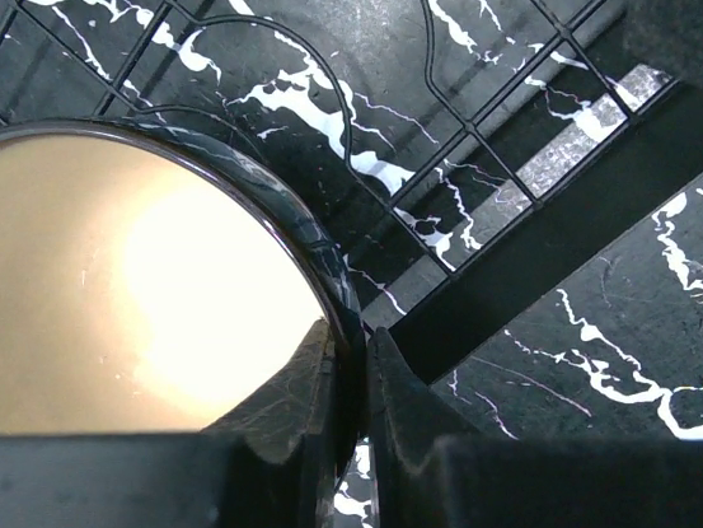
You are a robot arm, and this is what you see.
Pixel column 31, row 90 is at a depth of 0.21 m.
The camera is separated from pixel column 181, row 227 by 0.16 m.
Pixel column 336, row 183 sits 0.20 m from the camera.
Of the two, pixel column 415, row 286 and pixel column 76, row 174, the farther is pixel column 415, row 286.
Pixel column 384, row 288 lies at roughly 0.22 m from the camera.
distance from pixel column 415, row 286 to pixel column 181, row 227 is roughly 0.09 m
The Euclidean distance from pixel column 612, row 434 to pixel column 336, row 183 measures 0.15 m.
